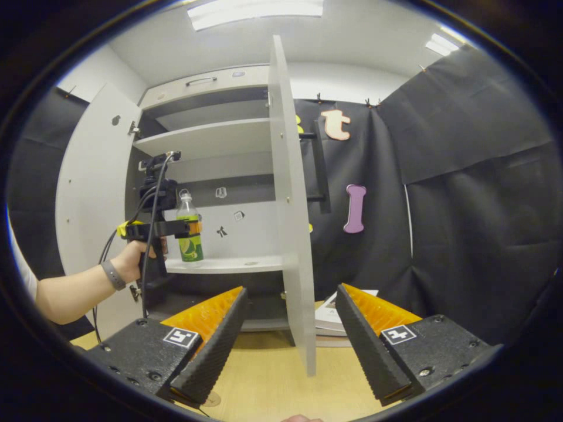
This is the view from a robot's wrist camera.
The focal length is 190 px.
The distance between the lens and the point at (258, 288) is 755 mm.
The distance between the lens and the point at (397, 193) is 948 mm.
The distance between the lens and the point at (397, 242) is 945 mm.
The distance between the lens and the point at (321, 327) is 548 mm.
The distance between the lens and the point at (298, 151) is 203 mm.
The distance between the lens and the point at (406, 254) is 933 mm.
